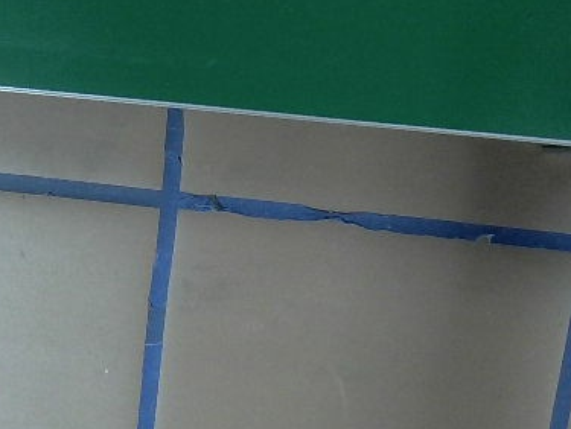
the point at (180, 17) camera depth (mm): 323
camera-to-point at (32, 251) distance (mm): 393
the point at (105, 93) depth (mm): 321
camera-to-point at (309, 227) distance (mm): 403
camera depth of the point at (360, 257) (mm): 406
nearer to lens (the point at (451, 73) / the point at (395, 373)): point at (451, 73)
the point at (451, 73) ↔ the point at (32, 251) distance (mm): 241
